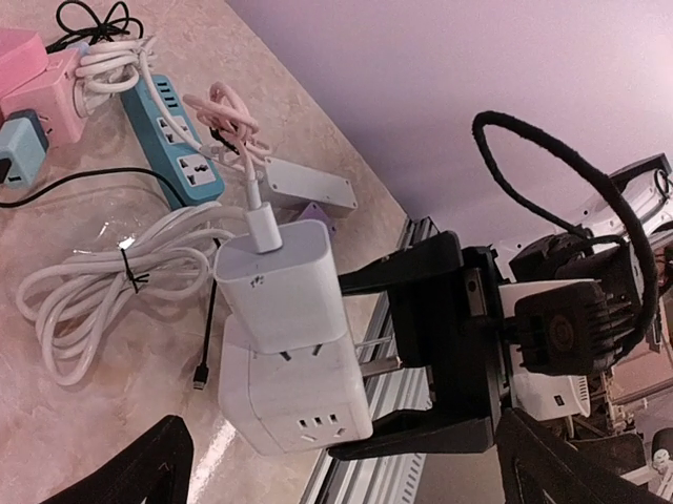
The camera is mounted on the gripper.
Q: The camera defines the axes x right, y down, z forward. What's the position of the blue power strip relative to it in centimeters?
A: [-13.5, -7.4, 32.4]
